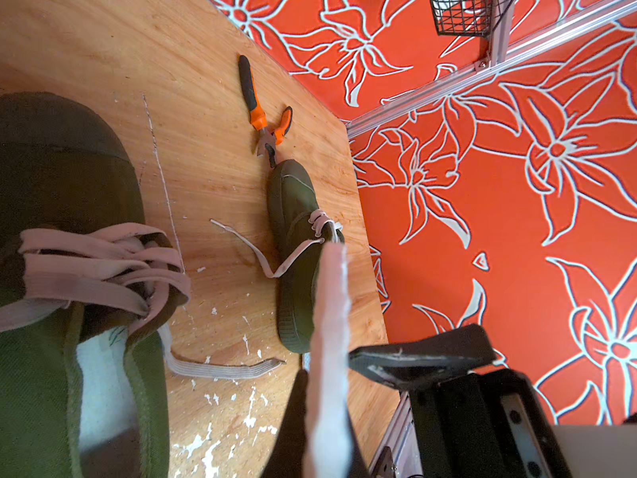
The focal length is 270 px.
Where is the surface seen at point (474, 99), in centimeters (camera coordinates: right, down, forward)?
(40.0, -33.6, 68.3)

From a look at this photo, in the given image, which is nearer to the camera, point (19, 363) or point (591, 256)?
point (19, 363)

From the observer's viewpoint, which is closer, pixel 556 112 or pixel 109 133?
pixel 109 133

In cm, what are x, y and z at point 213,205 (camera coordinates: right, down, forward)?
(-12.1, -3.7, 30.7)

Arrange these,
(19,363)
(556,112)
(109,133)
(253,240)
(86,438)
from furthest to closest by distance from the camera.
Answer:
(556,112) → (253,240) → (109,133) → (86,438) → (19,363)

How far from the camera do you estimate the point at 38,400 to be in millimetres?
133

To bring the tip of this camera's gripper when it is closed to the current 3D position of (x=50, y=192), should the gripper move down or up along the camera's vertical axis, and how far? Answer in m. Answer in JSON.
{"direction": "up", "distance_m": 0.073}

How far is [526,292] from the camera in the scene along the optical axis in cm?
62.8

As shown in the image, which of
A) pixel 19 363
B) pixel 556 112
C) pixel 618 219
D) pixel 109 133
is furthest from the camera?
pixel 556 112

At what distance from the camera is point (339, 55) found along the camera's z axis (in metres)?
0.561

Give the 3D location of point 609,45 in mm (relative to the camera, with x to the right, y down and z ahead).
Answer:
(612, -381, 556)

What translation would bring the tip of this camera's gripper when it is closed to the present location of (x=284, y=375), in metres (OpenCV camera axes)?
(-0.043, 0.117, 0.255)

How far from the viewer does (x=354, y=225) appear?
2.221ft

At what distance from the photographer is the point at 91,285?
13.1cm

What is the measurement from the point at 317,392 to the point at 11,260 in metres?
0.168

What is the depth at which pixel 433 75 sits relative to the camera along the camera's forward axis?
2.261 ft

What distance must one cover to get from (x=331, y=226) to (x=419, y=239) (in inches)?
18.89

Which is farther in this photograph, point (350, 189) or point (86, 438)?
point (350, 189)

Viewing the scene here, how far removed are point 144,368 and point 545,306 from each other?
30.09 inches

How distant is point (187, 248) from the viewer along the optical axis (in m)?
0.268

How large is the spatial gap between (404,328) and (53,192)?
77.6 cm

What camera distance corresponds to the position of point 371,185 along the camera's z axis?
81.9 cm

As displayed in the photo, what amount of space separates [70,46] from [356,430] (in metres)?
0.597

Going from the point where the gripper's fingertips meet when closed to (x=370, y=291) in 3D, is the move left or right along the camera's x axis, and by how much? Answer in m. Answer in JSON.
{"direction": "right", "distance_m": 0.129}

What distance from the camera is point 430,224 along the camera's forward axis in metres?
0.735

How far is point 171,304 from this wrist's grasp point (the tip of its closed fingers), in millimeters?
104

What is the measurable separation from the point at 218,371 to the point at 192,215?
0.151m
